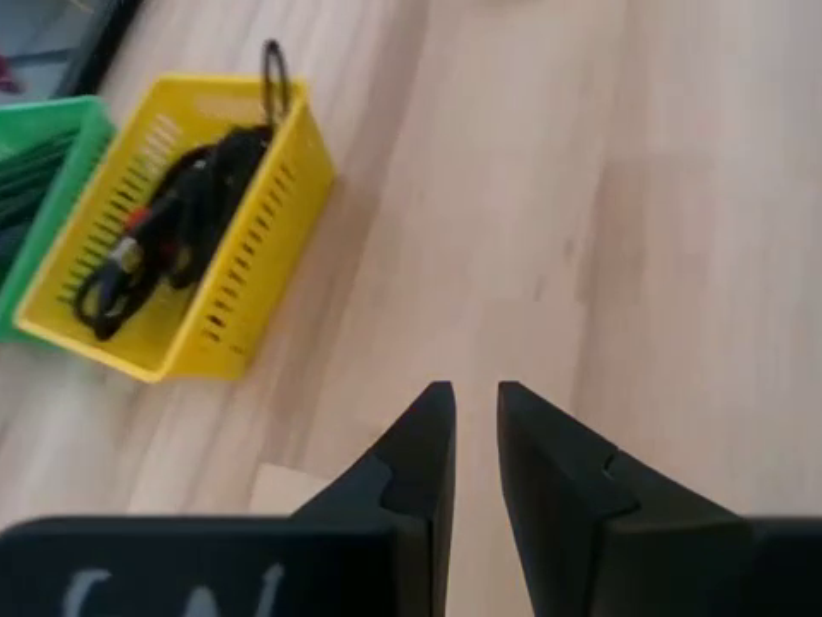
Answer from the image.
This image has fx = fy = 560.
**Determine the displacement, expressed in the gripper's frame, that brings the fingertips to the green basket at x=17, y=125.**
11.0 inches to the left; 1.9 inches up; 11.2 inches forward

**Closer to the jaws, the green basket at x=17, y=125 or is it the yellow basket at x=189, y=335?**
yellow basket

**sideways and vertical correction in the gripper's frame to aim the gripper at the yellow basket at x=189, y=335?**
4.3 inches to the left; 1.2 inches down

